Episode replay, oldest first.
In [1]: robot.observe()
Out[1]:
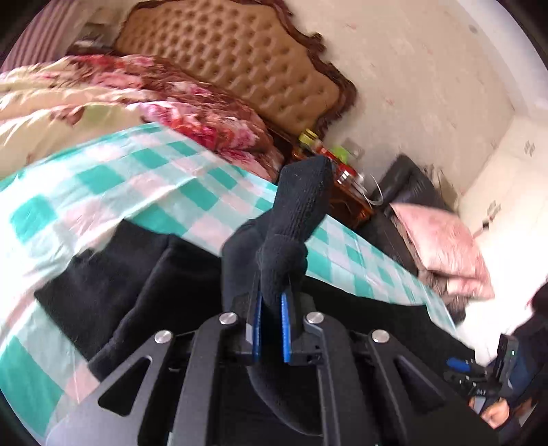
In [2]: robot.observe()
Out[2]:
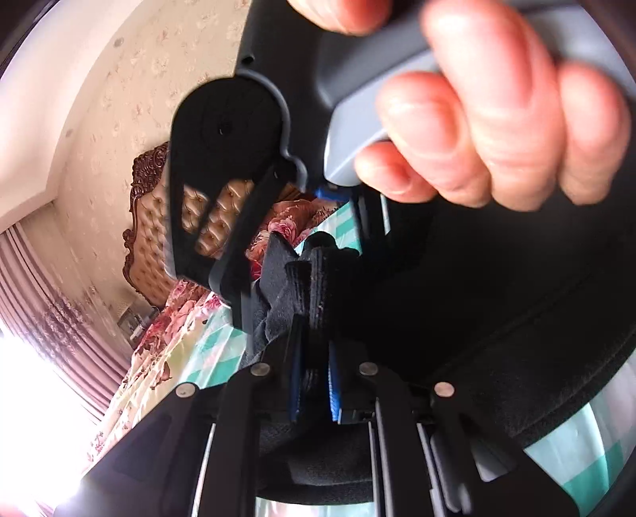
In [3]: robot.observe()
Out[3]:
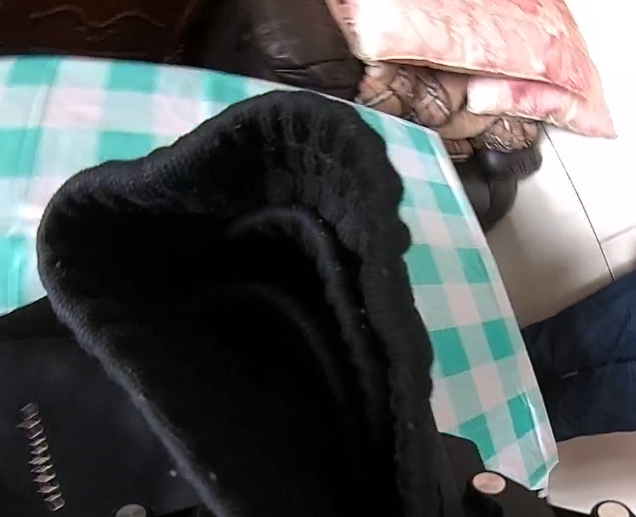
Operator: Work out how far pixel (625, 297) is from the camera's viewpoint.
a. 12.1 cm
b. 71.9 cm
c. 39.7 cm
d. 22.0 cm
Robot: b
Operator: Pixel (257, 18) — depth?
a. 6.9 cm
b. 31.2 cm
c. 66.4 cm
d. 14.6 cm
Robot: c
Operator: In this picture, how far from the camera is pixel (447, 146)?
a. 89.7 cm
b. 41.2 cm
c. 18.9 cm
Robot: a
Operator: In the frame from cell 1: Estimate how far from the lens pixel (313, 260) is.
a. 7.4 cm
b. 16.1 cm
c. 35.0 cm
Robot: c
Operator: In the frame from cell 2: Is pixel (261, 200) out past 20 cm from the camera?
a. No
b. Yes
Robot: a
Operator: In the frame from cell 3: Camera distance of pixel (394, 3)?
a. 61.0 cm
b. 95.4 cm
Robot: a
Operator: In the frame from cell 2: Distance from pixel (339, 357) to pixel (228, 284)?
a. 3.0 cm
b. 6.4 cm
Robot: b
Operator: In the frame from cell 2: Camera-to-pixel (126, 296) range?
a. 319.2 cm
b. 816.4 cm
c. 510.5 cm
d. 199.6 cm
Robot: d
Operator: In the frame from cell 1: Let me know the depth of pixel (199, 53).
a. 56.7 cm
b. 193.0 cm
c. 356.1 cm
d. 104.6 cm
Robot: d
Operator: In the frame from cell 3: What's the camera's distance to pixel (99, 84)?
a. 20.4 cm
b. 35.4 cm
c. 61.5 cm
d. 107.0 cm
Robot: b
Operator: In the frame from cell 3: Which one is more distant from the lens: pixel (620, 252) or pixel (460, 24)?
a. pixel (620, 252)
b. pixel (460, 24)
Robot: a
